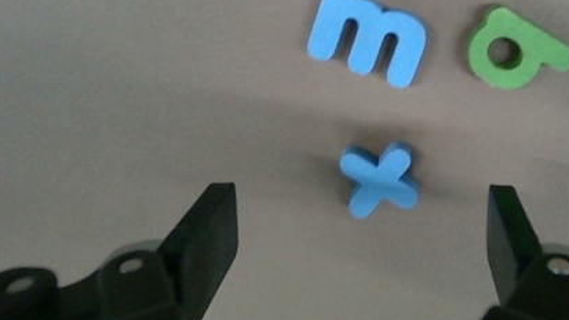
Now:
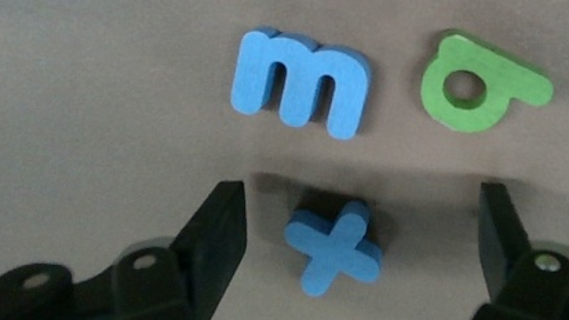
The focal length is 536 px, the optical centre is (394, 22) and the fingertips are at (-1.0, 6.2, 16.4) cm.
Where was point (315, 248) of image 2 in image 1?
[364, 177]
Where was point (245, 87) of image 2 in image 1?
[321, 37]
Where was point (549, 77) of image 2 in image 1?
out of view
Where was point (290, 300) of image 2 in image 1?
[337, 220]
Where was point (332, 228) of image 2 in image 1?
[381, 161]
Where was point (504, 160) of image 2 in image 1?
[529, 114]
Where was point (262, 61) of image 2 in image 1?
[338, 16]
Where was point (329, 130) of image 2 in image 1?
[389, 79]
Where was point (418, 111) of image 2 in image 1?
[463, 68]
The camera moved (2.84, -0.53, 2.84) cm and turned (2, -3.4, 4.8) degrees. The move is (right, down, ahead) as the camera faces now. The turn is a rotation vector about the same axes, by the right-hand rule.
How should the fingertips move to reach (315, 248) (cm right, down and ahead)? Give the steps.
In image 1: (364, 177)
Lens distortion: small
Without the rotation = (364, 177) rotated by (-2, 3.4, -4.8) degrees = (410, 198)
Parallax in x = 410 - 315 = 95 px
Pixels from centre = 410 - 394 = 16 px
Depth = (focal length * move right - pixels from centre * move ahead) / parallax = (536 * 2.84 - 16 * 2.84) / 95 = (1522.24 - 45.44) / 95 = 1476.8 / 95 = 15.5 cm
Right of the camera = (x - centre x) * depth / focal length = (315 - 394) * 15.5 / 536 = -2.3 cm
Down from the camera = (y - centre y) * depth / focal length = (248 - 22) * 15.5 / 536 = 6.5 cm
From the fingertips = (right, down, depth) - fingertips = (-2.3, 6.5, 15.5) - (-1.0, 6.2, 16.4) = (-1.3, 0.3, -0.9) cm
Between the fingers? yes
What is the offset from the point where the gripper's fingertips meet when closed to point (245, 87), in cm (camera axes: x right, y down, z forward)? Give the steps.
In image 1: (321, 37)
Lens distortion: small
Without the rotation = (321, 37) rotated by (-2, 3.4, -4.8) degrees = (355, 60)
Parallax in x = 355 - 245 = 110 px
Pixels from centre = 355 - 394 = -39 px
Depth = (focal length * move right - pixels from centre * move ahead) / parallax = (536 * 2.84 - (-39) * 2.84) / 110 = (1522.24 - (-110.76)) / 110 = 1633 / 110 = 14.8 cm
Right of the camera = (x - centre x) * depth / focal length = (245 - 394) * 14.8 / 536 = -4.1 cm
Down from the camera = (y - centre y) * depth / focal length = (87 - 22) * 14.8 / 536 = 1.8 cm
From the fingertips = (right, down, depth) - fingertips = (-4.1, 1.8, 14.8) - (-1.0, 6.2, 16.4) = (-3.1, -4.4, -1.6) cm
Between the fingers? no
